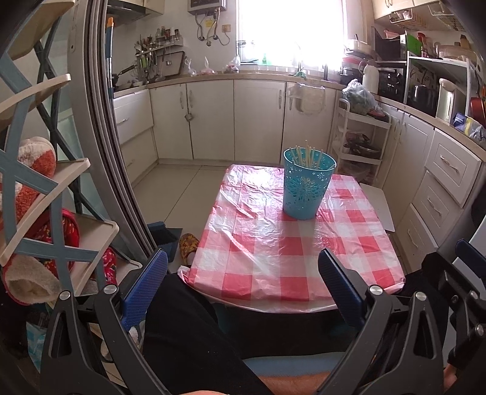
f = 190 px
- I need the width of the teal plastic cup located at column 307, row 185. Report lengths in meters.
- 0.111 m
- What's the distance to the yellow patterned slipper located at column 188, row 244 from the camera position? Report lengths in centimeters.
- 82.4 cm
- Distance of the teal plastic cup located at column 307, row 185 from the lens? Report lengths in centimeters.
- 40.7 cm
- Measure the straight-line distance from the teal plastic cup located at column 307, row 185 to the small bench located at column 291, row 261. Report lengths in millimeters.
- 172 mm
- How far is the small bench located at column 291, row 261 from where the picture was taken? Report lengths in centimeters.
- 37.3 cm
